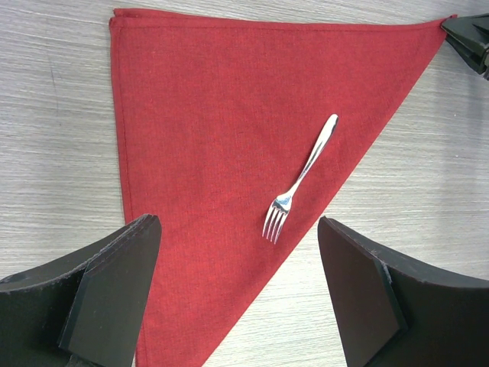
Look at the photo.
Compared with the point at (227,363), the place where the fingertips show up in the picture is higher.
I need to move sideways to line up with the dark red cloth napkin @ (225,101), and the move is 19mm left.
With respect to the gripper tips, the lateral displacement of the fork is 49mm right.
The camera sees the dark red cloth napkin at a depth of 367mm.
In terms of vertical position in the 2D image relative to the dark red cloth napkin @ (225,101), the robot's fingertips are further down.
